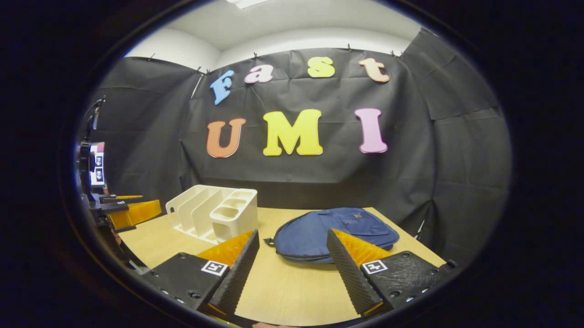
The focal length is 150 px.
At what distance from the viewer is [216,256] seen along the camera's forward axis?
0.079 meters

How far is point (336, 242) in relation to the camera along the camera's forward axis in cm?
11.6

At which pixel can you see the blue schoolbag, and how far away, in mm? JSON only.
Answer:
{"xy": [307, 236], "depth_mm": 411}

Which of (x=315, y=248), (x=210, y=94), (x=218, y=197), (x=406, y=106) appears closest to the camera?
(x=315, y=248)

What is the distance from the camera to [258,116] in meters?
0.869

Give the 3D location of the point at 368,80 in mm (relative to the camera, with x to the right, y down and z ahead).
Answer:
(520, -681, 732)

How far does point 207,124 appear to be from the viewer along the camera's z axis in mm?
908

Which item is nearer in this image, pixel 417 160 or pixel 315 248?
pixel 315 248

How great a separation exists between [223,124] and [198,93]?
0.542 meters

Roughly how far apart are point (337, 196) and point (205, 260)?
80.9 centimetres

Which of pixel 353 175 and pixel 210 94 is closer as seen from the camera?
pixel 353 175

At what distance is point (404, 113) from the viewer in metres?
0.672

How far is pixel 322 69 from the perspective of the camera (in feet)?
2.667

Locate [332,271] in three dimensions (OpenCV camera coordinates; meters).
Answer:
(0.109, 0.329, 0.298)

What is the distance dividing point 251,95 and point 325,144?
0.644 metres

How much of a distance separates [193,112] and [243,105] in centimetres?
49.4

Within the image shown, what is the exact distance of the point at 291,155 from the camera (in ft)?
2.758

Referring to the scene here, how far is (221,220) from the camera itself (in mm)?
343
